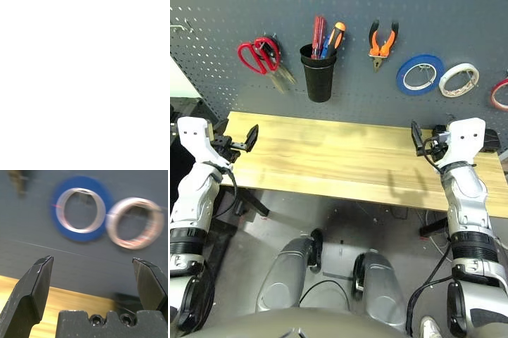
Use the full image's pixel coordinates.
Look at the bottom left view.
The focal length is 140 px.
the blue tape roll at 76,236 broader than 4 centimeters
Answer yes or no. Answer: yes
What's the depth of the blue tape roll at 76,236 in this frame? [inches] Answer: 9.0
